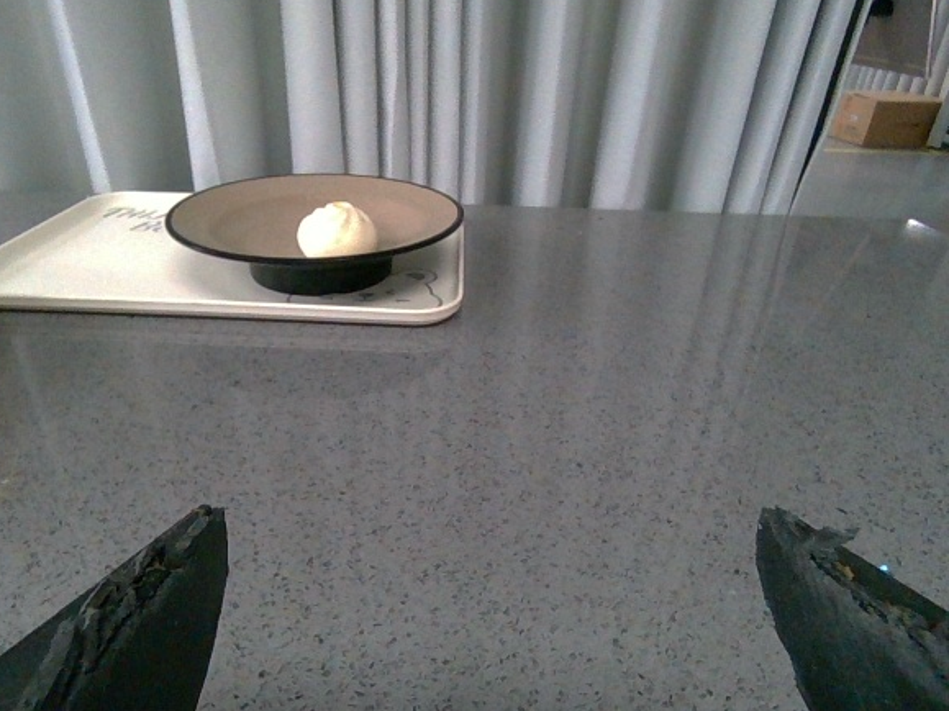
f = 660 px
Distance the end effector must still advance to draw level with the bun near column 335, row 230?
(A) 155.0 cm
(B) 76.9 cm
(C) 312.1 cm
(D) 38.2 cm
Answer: D
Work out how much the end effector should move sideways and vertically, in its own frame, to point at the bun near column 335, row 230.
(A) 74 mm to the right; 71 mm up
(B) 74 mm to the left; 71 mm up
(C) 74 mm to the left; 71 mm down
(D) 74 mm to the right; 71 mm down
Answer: C
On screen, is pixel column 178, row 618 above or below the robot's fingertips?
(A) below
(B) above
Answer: A
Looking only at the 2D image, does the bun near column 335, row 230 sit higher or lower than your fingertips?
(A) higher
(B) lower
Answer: A
